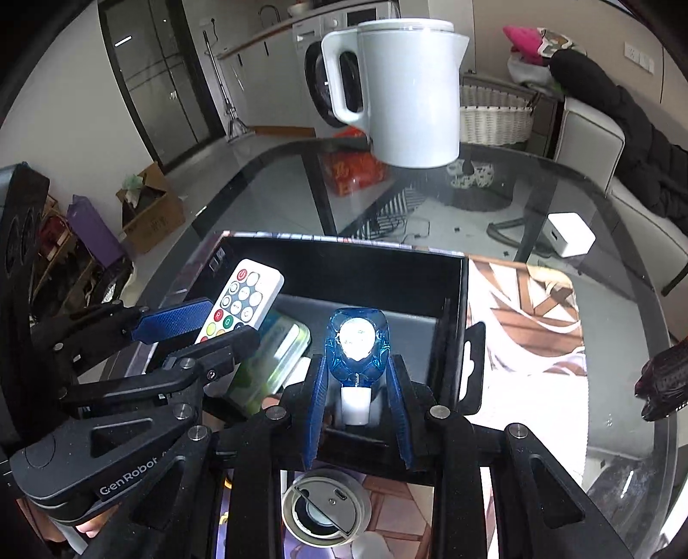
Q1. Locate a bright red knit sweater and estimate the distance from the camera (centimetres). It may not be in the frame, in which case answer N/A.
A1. N/A

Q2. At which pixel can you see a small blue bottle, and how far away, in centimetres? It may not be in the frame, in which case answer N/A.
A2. column 357, row 344, 12 centimetres

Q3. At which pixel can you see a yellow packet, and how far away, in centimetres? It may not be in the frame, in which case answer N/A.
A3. N/A

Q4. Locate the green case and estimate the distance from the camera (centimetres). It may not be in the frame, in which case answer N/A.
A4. column 275, row 357, 17 centimetres

